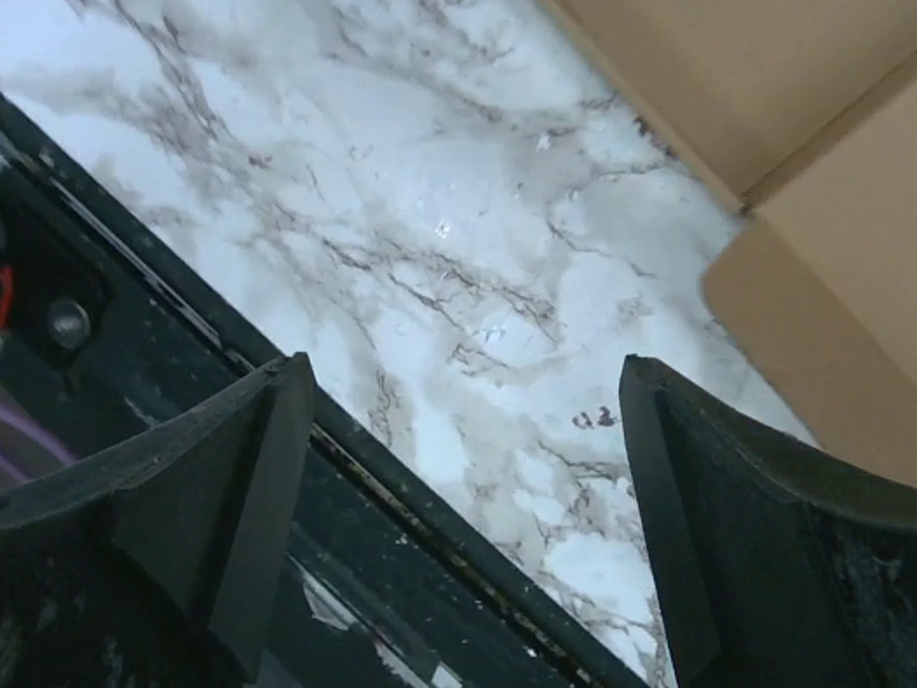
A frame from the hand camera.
The cardboard box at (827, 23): left or right of the hand? My answer: right.
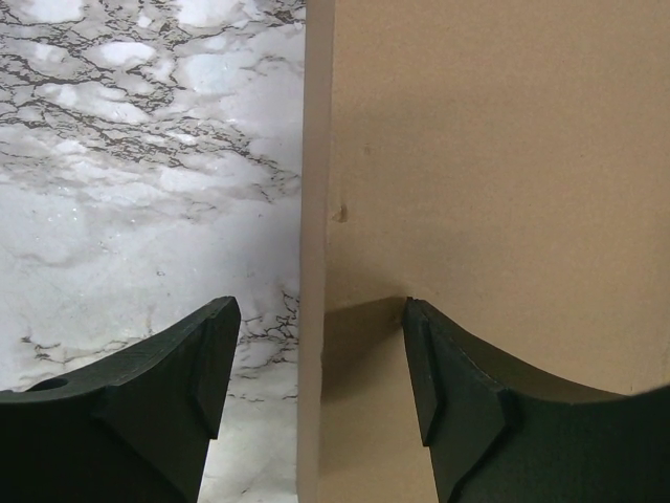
The cardboard box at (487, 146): left or right of the hand? My answer: right.
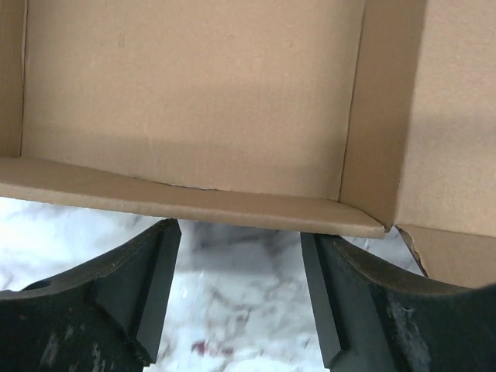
The cardboard box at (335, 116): left or right of the hand? My answer: right.
